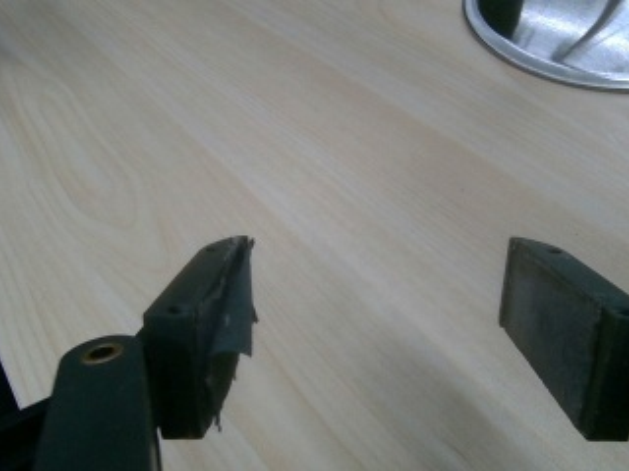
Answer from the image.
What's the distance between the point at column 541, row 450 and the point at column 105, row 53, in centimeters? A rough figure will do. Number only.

29

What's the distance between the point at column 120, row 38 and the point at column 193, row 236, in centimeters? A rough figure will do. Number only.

17

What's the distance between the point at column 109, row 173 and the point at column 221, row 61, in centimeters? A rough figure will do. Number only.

9

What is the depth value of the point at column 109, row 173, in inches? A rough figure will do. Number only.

8

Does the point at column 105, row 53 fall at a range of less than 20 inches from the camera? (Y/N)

Y

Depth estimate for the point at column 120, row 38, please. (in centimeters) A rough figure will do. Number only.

27

